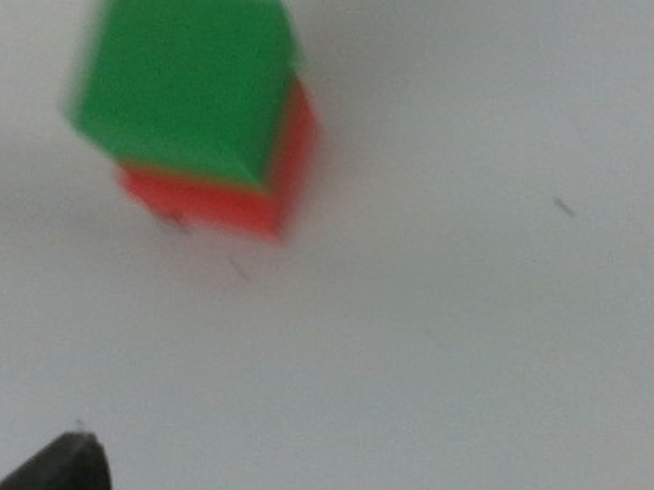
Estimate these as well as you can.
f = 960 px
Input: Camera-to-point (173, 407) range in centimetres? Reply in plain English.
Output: The depth of point (173, 407) is 35.3 centimetres.
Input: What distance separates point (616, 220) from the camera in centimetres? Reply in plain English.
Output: From the viewpoint of this photo, point (616, 220) is 35.7 centimetres away.
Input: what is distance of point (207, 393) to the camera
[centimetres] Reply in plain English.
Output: Point (207, 393) sits 35.3 centimetres from the camera.
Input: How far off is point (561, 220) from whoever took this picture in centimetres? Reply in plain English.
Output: Along the camera's viewing axis, point (561, 220) is 35.8 centimetres out.
